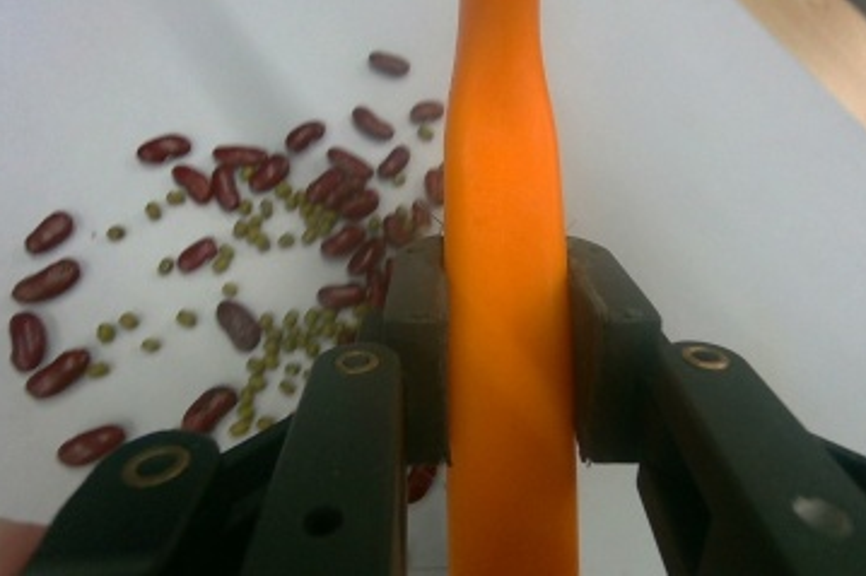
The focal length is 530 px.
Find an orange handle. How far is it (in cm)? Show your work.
Position in the image: (512, 495)
Edges: (449, 287), (565, 284)
Span in pixels = √((565 - 449)² + (287 - 284)²) = 116 px
Actual span ≈ 1.8 cm
Depth = focal length · actual span / span in pixels = 530 · 1.8 / 116 = 8.2 cm
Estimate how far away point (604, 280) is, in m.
0.083
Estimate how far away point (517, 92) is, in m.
0.081
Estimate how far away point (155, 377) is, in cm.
15.3
